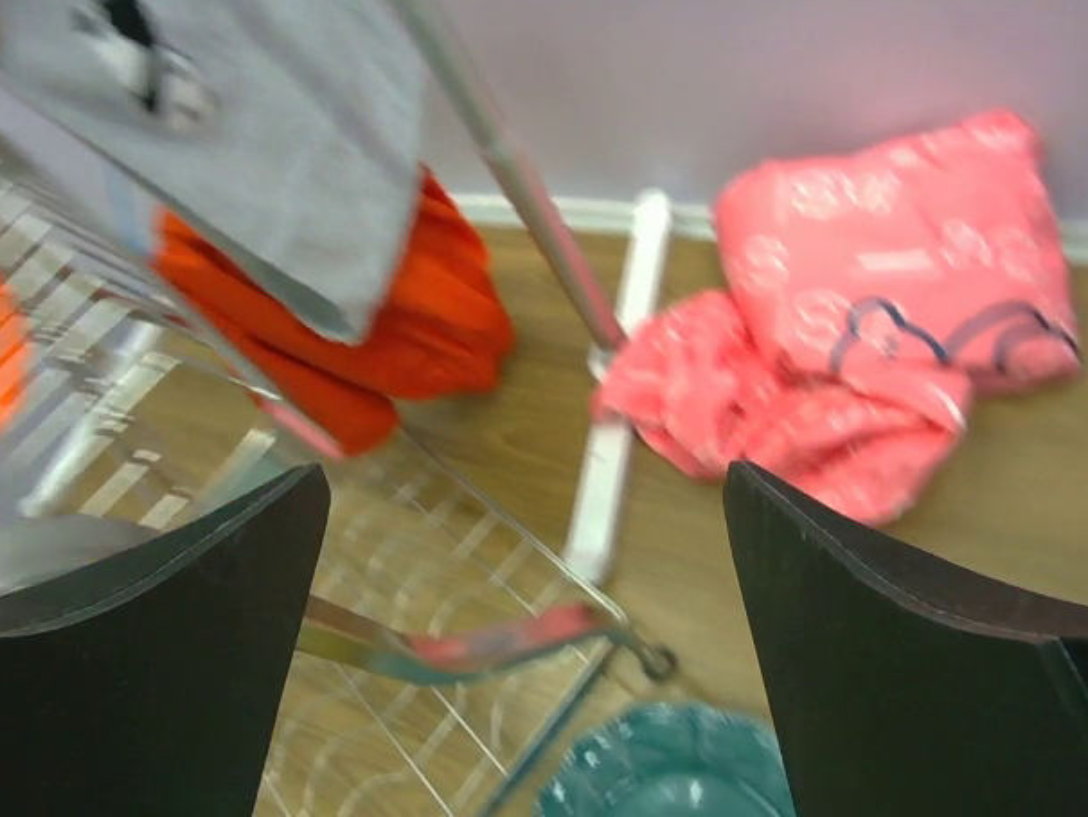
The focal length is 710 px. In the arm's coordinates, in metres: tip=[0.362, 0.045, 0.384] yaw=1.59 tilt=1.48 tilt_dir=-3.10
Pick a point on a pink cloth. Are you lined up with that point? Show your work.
Pink cloth: at (898, 272)
Where the gripper would land if it went straight down: (735, 734)
Error right in the picture ≈ 0.159 m
Error up in the picture ≈ 0.263 m
Picture right, in the arm's axes = (cos(yaw), sin(yaw)) = (cos(1.59), sin(1.59)) = (-0.019, 1.000)
Picture up, in the arm's axes = (-sin(yaw), cos(yaw)) = (-1.000, -0.019)
Move = error right * picture right + error up * picture up = 0.159 * (-0.019, 1.000) + 0.263 * (-1.000, -0.019) = (-0.266, 0.154) m
Target = tip + move = (0.362, 0.045) + (-0.266, 0.154) = (0.096, 0.199) m
Distance to move = sqrt((-0.266)^2 + 0.154^2) = 0.307 m
Lined up (within 0.02 m)? 0.307 >= 0.02, so no
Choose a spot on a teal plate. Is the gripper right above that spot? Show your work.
Teal plate: at (662, 762)
Where the gripper would land if it went straight down: (735, 734)
Error right in the picture ≈ -0.047 m
Error up in the picture ≈ -0.012 m
Picture right, in the arm's axes = (cos(yaw), sin(yaw)) = (cos(1.59), sin(1.59)) = (-0.019, 1.000)
Picture up, in the arm's axes = (-sin(yaw), cos(yaw)) = (-1.000, -0.019)
Move = error right * picture right + error up * picture up = -0.047 * (-0.019, 1.000) + (-0.012) * (-1.000, -0.019) = (0.013, -0.047) m
Target = tip + move = (0.362, 0.045) + (0.013, -0.047) = (0.375, -0.002) m
Distance to move = sqrt(0.013^2 + (-0.047)^2) = 0.049 m
Lined up (within 0.02 m)? 0.049 >= 0.02, so no
